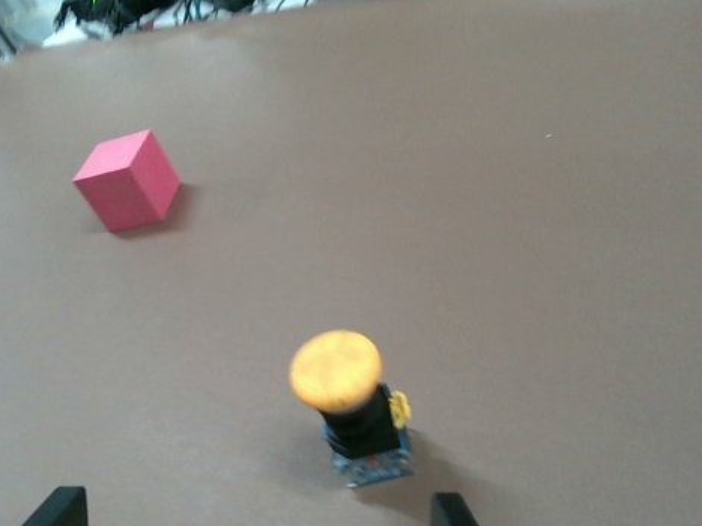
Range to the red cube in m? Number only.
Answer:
0.490
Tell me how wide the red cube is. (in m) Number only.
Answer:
0.079
